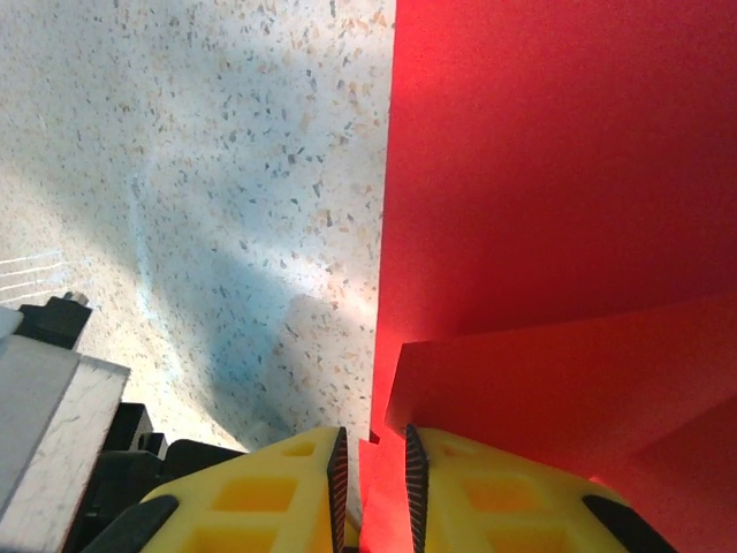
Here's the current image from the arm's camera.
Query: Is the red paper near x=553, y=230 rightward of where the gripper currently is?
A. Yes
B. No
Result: A. Yes
